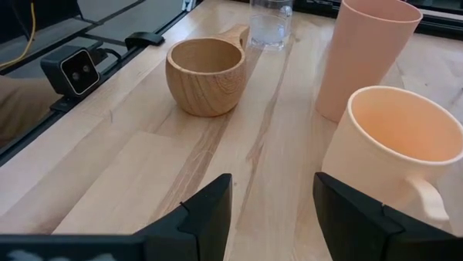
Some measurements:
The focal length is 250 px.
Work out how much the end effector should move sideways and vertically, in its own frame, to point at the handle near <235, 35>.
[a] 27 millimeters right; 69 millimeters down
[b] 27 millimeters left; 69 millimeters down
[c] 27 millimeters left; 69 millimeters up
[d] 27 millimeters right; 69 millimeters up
[c]
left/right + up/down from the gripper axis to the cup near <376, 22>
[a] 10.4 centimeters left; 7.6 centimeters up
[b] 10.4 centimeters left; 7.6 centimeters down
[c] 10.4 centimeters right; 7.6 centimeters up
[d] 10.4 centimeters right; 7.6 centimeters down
[c]
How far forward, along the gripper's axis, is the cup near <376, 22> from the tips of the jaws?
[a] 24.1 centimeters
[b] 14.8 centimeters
[b]
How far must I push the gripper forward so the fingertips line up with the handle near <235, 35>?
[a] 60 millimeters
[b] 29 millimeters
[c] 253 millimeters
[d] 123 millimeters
[c]
